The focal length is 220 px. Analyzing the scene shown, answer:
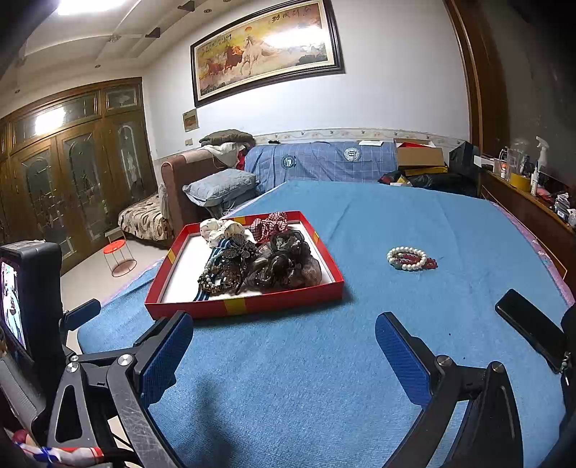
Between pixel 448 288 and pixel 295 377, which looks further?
pixel 448 288

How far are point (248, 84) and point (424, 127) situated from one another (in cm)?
185.3

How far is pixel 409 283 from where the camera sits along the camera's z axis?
28.9 centimetres

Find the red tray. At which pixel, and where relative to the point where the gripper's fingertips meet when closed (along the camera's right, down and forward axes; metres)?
[248, 304], offset (-0.045, 0.032, 0.134)

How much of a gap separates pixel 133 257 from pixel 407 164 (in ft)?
9.476

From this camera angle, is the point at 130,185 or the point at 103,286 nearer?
the point at 103,286

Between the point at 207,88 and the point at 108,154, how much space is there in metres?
1.911

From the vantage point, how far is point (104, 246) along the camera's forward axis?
265.9 centimetres

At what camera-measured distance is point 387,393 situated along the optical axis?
0.156m

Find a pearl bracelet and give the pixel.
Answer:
(407,259)

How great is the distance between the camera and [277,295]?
10.29 inches

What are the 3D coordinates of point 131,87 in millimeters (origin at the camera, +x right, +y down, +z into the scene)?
(-2616, -2765, 2325)

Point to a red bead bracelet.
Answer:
(430, 262)

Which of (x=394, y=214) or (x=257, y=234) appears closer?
(x=257, y=234)

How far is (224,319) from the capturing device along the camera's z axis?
269 mm

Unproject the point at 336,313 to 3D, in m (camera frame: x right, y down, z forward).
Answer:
(0.065, 0.081, 0.264)

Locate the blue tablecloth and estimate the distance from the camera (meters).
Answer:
(324,378), 0.186 meters

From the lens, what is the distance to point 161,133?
9.509 ft

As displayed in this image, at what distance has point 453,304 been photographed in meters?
0.232

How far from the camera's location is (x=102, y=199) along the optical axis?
2.553m

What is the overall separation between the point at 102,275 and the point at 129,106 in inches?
110.61
